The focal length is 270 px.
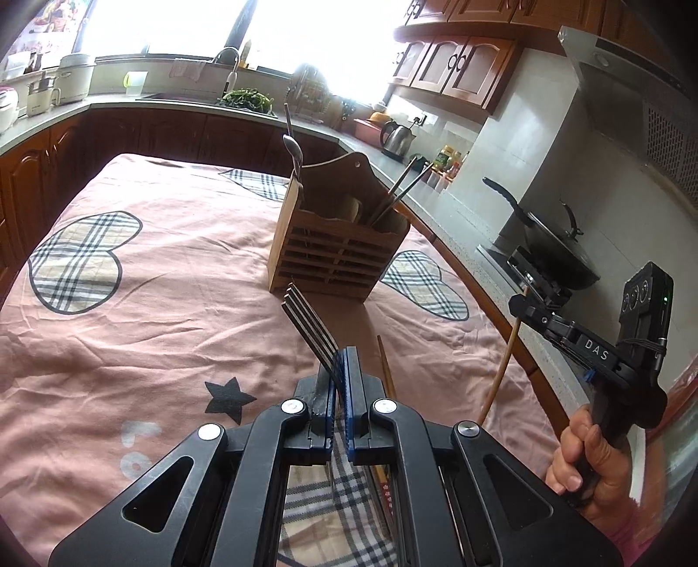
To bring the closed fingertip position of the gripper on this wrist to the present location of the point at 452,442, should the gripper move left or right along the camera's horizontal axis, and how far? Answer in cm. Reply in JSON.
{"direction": "right", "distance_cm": 3.3}

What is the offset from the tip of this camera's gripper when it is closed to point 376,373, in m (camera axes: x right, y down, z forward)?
(0.047, 0.064, 0.164)

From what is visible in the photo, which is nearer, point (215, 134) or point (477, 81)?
point (477, 81)

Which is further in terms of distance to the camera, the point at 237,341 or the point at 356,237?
the point at 356,237

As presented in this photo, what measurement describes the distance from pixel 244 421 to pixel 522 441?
15.38 inches

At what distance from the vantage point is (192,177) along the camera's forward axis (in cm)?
48.2

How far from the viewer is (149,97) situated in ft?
3.15

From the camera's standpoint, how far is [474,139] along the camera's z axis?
3.781 ft

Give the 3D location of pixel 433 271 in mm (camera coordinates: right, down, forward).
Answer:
(209, -32, 548)

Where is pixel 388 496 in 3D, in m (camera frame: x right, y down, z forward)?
(0.047, 0.188, 0.183)

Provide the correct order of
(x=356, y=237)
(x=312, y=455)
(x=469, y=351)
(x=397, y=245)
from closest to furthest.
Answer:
(x=312, y=455) < (x=356, y=237) < (x=397, y=245) < (x=469, y=351)

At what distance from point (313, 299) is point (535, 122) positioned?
1024 mm

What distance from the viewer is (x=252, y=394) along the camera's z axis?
8.67 inches

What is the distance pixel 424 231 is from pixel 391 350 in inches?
21.29

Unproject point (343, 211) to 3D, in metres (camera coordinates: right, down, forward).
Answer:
(0.009, -0.091, 0.318)

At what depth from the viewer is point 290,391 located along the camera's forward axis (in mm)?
238

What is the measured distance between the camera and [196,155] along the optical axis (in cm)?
113.3

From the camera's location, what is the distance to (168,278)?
0.27m

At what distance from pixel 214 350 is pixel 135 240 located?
0.21 meters

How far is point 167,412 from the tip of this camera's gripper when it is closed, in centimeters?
15.8

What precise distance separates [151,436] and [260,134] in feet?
4.51

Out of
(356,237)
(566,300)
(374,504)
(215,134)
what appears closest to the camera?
(374,504)

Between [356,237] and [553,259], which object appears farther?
[553,259]

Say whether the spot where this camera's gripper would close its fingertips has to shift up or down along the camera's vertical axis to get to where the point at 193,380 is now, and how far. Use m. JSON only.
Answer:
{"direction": "down", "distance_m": 0.048}

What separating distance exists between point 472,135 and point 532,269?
0.94m

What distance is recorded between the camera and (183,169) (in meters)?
0.50

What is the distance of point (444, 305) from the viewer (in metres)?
0.47
